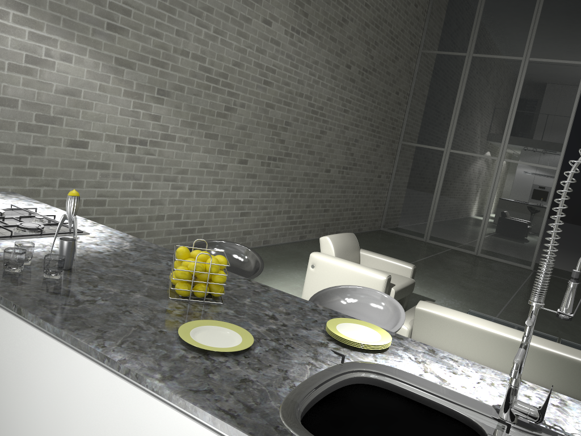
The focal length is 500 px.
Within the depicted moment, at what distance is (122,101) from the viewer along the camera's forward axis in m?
4.70

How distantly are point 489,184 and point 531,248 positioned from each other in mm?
1487

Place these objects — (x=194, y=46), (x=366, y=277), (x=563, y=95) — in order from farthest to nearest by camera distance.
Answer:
(x=563, y=95) > (x=194, y=46) > (x=366, y=277)

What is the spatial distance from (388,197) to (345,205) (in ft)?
6.93

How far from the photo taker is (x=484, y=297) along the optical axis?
687 cm

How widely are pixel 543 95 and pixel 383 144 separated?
3.13m

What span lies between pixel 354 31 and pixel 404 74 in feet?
8.70

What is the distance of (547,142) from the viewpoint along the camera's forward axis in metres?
9.65

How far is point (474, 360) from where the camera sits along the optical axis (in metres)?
3.18

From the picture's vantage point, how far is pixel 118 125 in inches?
186

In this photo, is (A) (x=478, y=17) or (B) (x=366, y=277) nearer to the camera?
(B) (x=366, y=277)

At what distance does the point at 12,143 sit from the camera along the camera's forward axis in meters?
3.92

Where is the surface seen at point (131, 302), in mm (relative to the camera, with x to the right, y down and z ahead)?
(-506, 269, 1606)

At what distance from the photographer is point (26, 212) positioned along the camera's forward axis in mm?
2505

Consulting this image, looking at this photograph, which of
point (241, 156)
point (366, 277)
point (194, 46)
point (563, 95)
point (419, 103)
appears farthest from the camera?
point (419, 103)

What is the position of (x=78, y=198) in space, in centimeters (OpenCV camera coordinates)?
(-74, -7, 177)

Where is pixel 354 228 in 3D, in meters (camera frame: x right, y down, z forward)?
(1.29, 0.21, 10.17)

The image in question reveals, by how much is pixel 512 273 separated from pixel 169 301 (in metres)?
8.62

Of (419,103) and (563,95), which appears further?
(419,103)

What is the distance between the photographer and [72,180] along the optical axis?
4441 mm

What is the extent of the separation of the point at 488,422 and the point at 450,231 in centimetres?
979

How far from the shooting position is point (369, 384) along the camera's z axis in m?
1.43
